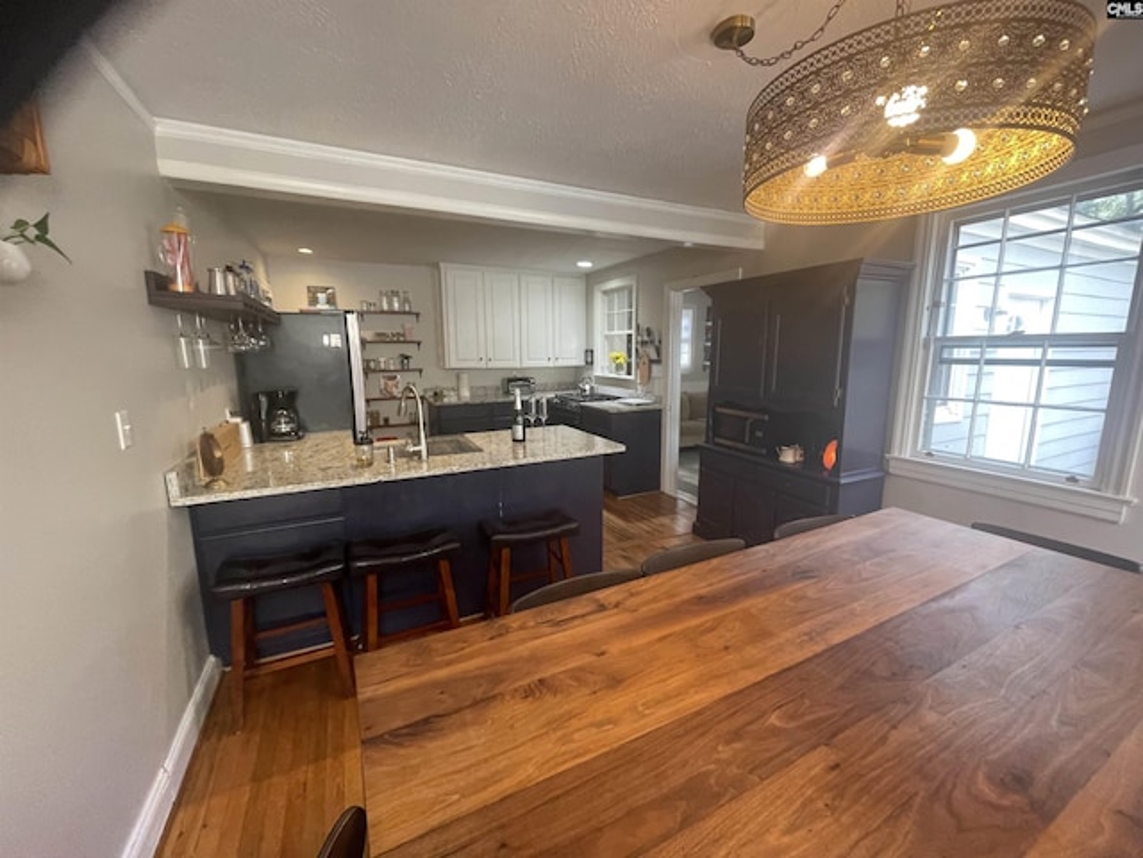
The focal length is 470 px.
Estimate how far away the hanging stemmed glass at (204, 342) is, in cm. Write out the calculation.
Edge pixels: (202, 316), (205, 369)
Physical size ~ 25.8 cm
Size in the image = sqrt((205 - 202)**2 + (369 - 316)**2) = 53 px
Depth = focal length * physical size / size in the image = 470 * 25.8 / 53 = 228.8 cm
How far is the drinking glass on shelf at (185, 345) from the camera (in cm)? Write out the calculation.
Edge pixels: (181, 314), (185, 370)
Physical size ~ 24.6 cm
Size in the image = sqrt((185 - 181)**2 + (370 - 314)**2) = 56 px
Depth = focal length * physical size / size in the image = 470 * 24.6 / 56 = 206.5 cm
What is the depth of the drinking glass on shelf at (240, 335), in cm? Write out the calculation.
Edge pixels: (239, 318), (239, 353)
Physical size ~ 17.1 cm
Size in the image = 353 - 318 = 35 px
Depth = focal length * physical size / size in the image = 470 * 17.1 / 35 = 229.6 cm
